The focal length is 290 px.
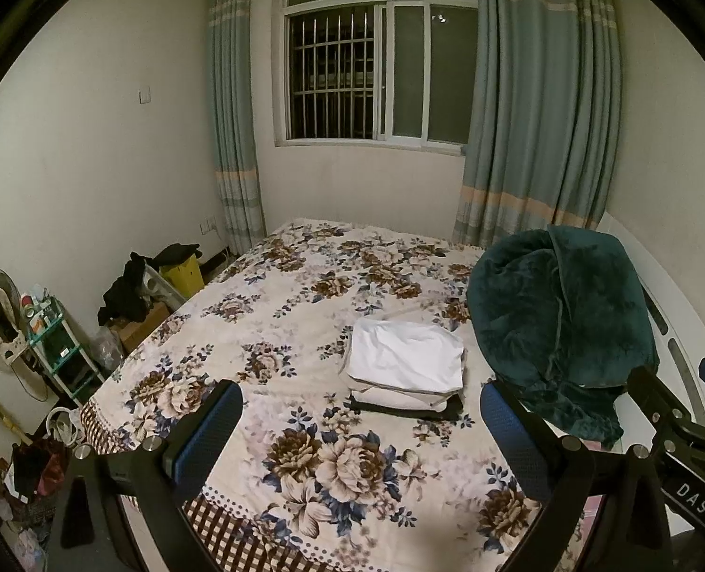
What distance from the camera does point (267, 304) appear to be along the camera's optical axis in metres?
1.107

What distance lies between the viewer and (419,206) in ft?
6.027

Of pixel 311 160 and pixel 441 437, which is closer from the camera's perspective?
pixel 441 437

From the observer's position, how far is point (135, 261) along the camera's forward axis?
135.8 cm

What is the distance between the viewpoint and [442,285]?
124.3 cm

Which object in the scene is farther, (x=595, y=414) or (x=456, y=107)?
(x=456, y=107)

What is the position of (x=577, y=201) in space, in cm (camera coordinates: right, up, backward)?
(127.7, 50.3, -122.2)

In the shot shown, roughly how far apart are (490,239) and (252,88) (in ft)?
6.791

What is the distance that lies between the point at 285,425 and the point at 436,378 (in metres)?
0.412

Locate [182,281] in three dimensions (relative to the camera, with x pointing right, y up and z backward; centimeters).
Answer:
(-109.4, 4.0, -162.2)

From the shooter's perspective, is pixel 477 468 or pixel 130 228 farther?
pixel 130 228

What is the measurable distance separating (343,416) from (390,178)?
1567 mm

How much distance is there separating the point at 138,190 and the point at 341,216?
1.508 m

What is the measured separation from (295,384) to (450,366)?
442mm

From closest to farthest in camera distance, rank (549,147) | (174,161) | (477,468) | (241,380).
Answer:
1. (477,468)
2. (241,380)
3. (549,147)
4. (174,161)

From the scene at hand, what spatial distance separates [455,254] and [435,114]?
0.997 m

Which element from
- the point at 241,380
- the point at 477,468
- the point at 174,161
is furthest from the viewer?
the point at 174,161

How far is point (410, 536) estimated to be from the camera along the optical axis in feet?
1.452

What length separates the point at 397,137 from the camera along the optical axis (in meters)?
1.802

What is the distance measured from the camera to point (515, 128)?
126.0 centimetres

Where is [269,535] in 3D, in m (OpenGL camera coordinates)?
(-0.192, -0.543, -0.433)

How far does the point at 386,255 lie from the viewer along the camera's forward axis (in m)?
1.451

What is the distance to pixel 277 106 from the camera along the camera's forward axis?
6.113 feet
